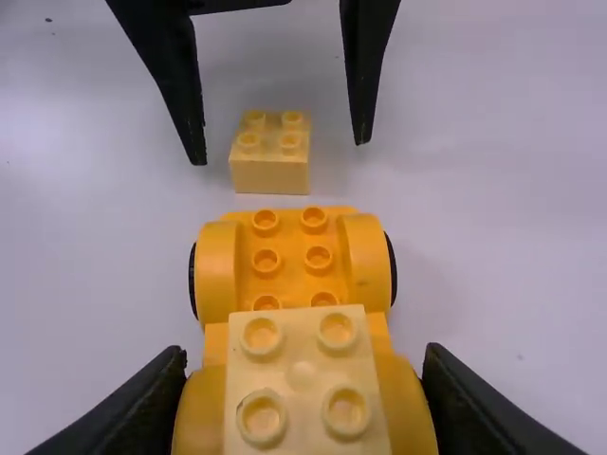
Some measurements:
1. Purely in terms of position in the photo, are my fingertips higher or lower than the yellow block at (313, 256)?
Lower.
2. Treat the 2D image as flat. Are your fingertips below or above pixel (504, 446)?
Above.
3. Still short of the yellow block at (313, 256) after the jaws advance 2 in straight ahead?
Nope.
